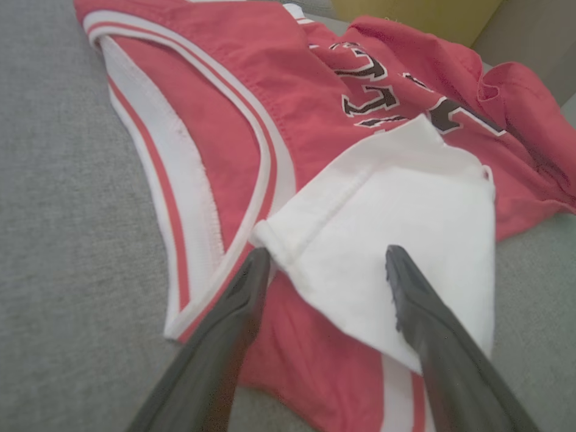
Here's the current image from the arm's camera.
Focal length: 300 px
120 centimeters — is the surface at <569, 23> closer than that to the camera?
Yes

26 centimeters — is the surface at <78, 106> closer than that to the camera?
Yes

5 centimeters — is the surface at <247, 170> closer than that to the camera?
No

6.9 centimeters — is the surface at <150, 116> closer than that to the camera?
No

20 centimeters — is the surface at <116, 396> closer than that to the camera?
Yes

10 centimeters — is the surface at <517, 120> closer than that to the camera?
No

